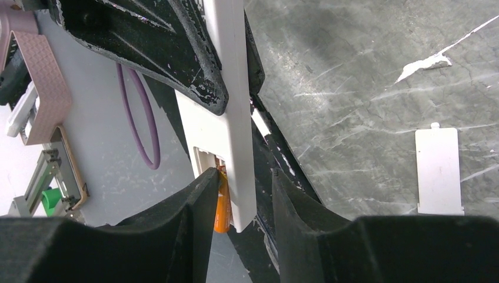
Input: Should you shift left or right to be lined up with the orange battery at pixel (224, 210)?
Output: Left.
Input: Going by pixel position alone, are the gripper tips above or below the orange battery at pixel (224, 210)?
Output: Above.
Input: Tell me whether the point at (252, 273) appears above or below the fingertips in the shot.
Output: Below.
